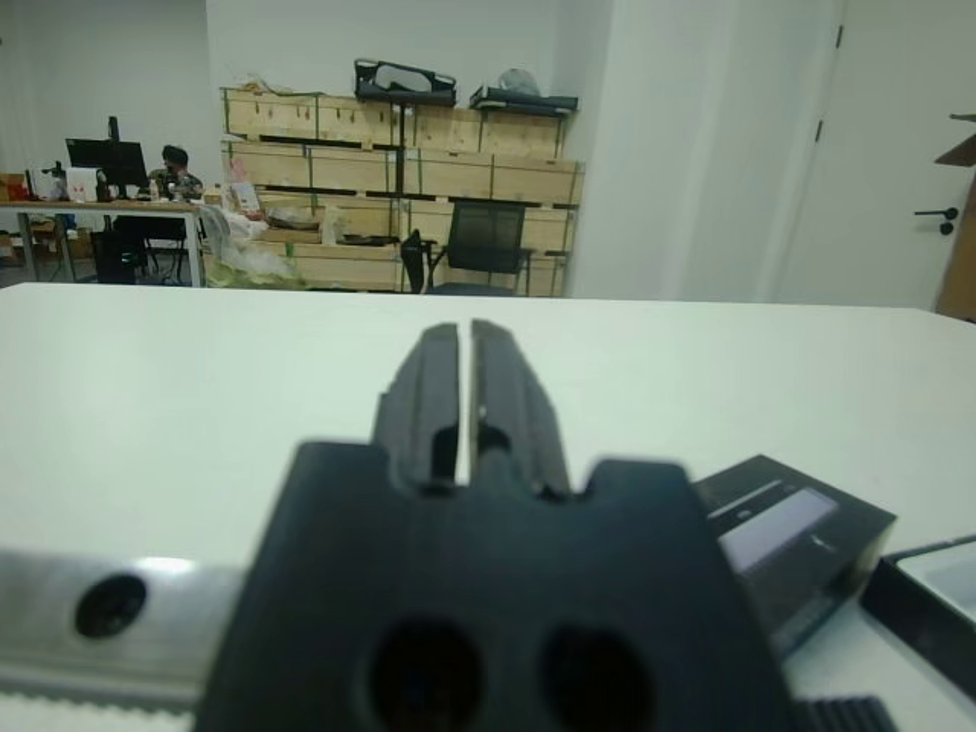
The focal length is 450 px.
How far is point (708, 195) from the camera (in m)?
2.522
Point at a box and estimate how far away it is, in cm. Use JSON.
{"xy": [801, 542], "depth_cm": 15.1}
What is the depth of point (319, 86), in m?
2.787
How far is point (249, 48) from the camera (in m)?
2.700
